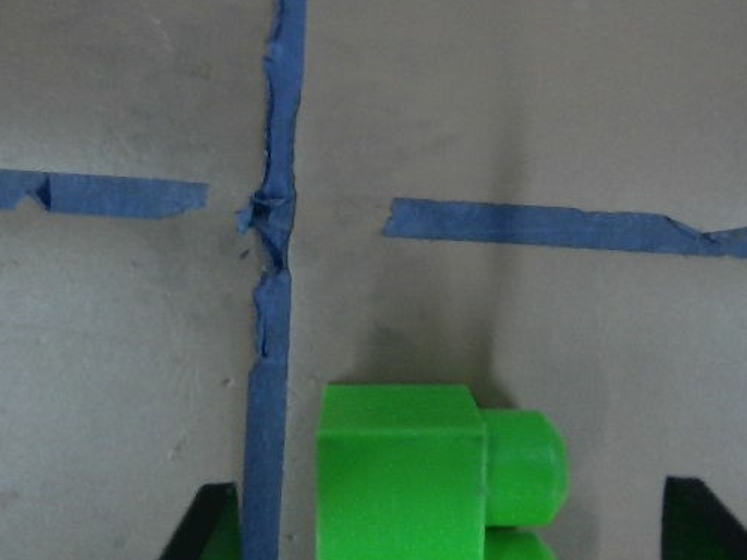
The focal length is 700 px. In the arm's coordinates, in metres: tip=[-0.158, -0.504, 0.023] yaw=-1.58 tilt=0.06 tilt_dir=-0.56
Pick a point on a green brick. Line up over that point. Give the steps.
Green brick: pixel (413, 491)
Spot straight below the gripper: (446, 496)
Gap right in the image ≈ -0.008 m
Gap up in the image ≈ 0.004 m
Image right, in the arm's axes = (cos(yaw), sin(yaw)) = (cos(-1.58), sin(-1.58)) = (-0.009, -1.000)
Image up, in the arm's axes = (-sin(yaw), cos(yaw)) = (1.000, -0.009)
Move = gap right × image right + gap up × image up = -0.008 × (-0.009, -1.000) + 0.004 × (1.000, -0.009) = (0.004, 0.008) m
New position = tip + move = (-0.158, -0.504) + (0.004, 0.008) = (-0.154, -0.496) m
Length of the move = √(0.004² + 0.008²) = 0.009 m
Lined up before moving (within 0.02 m)? 0.009 < 0.02, so yes
